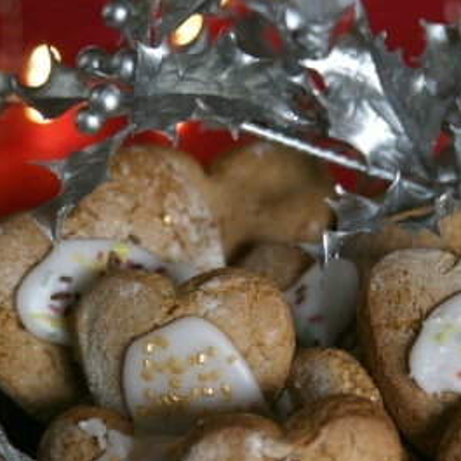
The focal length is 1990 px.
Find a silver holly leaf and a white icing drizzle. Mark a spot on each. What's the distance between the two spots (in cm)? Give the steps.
Silver holly leaf: at (209, 89), depth ≈ 48.9 cm
White icing drizzle: at (77, 277), depth ≈ 49.3 cm
Gap across the image ≈ 5.6 cm
Depth gap = 49.3 - 48.9 = 0.4 cm
Distance = √(gap across the image² + depth gap²) = √(5.6² + 0.4²) = 5.6 cm
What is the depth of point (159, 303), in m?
0.467
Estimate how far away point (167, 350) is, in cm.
46.1
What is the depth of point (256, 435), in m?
0.429
